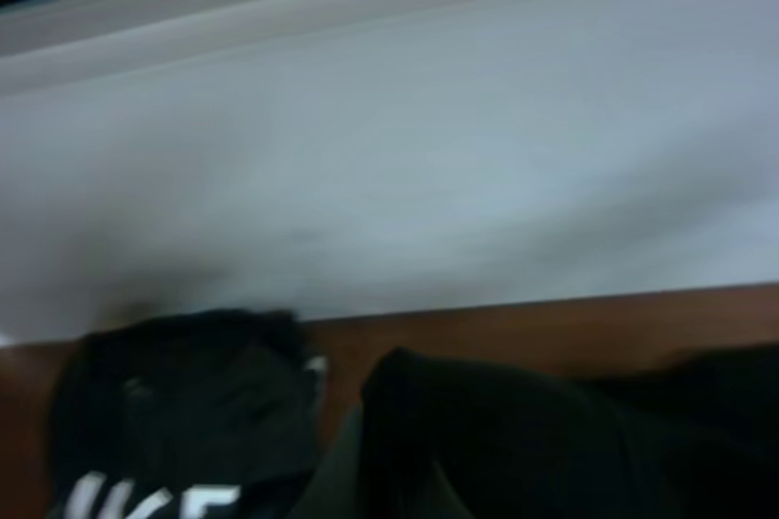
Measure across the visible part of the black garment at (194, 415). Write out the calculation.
True size ≈ 24.4 cm
Edge pixels: (51, 415), (313, 415)
Size in pixels = 313 − 51 = 262 px
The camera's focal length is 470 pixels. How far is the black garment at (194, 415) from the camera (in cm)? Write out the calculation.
Depth = focal length × true size ÷ size in pixels = 470 × 24.4 ÷ 262 = 43.8 cm
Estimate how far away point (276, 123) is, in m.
0.321
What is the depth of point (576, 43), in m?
0.269
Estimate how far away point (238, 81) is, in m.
0.293
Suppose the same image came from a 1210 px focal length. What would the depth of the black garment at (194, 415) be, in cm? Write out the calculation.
Depth = focal length × true size ÷ size in pixels = 1210 × 24.4 ÷ 262 = 112.7 cm
